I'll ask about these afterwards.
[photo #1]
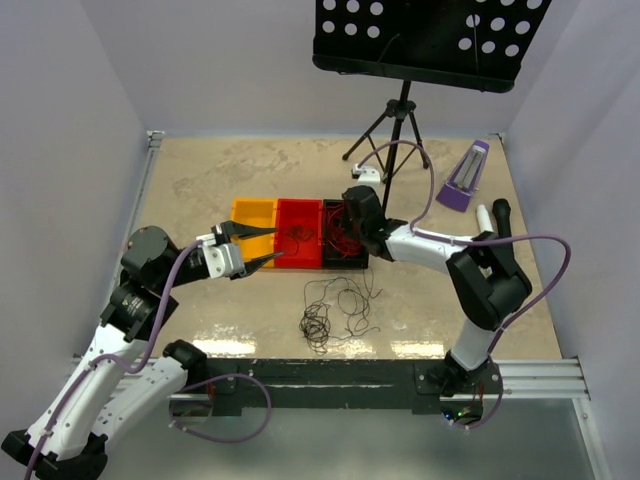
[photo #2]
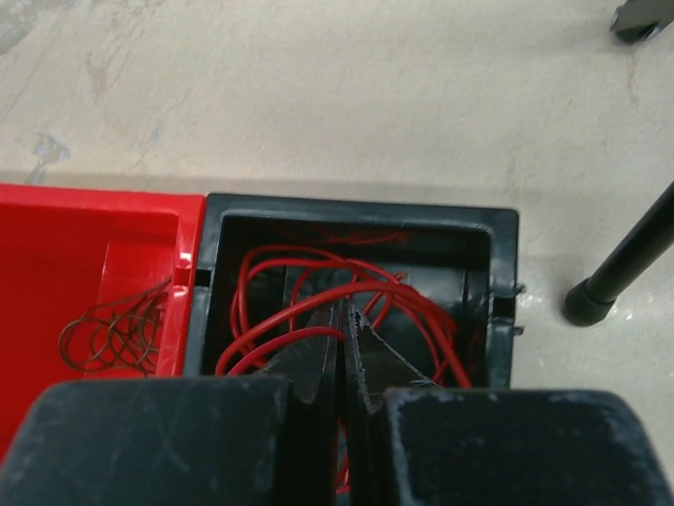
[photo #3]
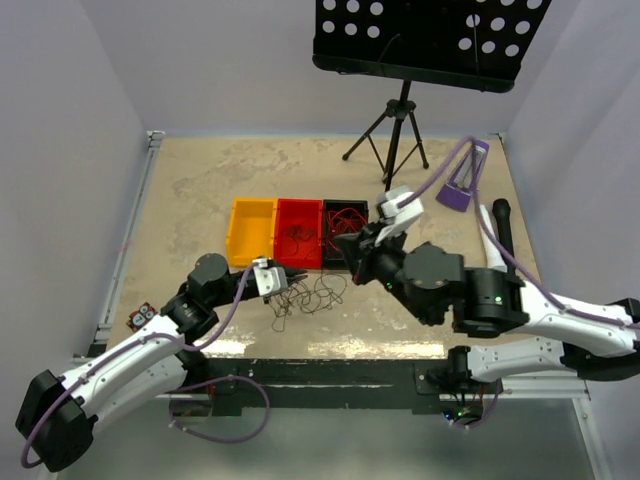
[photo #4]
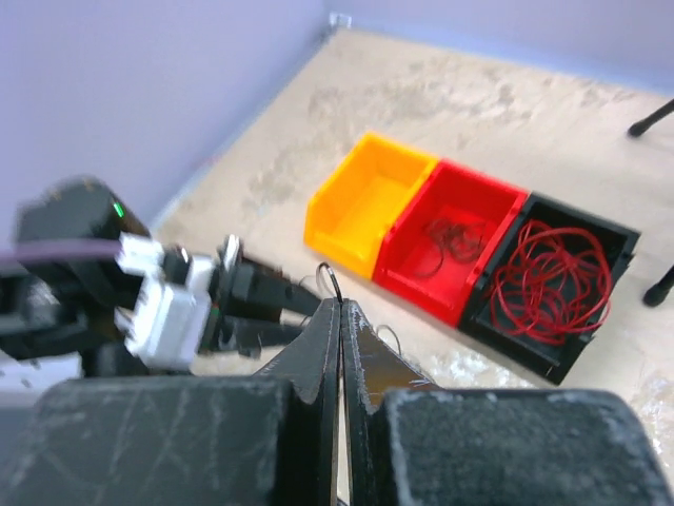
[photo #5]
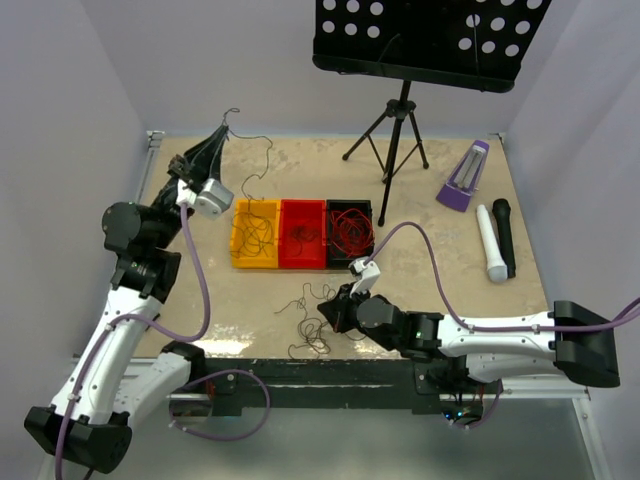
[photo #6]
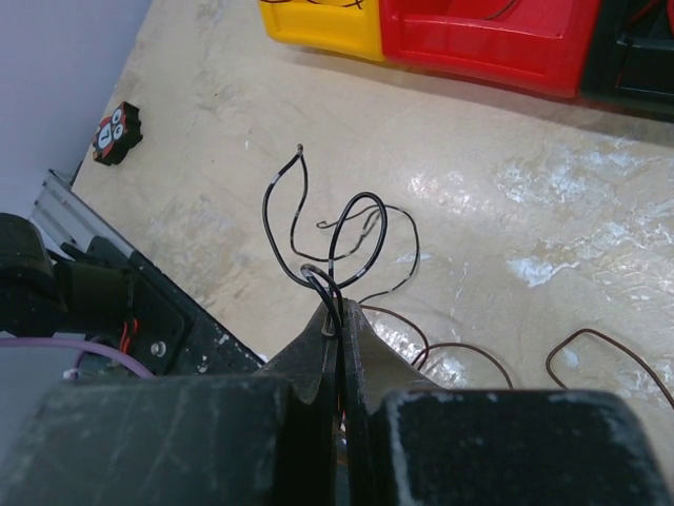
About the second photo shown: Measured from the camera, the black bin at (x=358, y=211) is 154 mm away.
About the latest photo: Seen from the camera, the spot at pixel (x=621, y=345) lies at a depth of 194 mm.
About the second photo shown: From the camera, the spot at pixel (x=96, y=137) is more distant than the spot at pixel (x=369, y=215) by 125 mm.
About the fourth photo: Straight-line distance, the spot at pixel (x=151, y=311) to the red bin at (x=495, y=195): 431 mm.
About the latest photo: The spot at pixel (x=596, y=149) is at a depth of 215 mm.
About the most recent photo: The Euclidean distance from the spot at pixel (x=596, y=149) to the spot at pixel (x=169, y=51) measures 455 mm.
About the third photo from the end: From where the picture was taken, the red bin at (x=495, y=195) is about 515 mm away.
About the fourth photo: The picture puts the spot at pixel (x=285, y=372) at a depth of 82 mm.
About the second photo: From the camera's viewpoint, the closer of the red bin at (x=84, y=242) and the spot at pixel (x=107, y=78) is the red bin at (x=84, y=242).
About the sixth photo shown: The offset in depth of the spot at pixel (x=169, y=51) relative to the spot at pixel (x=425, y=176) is 202 mm.
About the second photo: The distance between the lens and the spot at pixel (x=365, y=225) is 154 mm.
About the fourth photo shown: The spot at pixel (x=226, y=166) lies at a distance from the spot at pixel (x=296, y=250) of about 244 mm.
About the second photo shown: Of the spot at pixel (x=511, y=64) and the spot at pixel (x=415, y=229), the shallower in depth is the spot at pixel (x=415, y=229).
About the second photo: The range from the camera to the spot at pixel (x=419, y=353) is 215 mm.
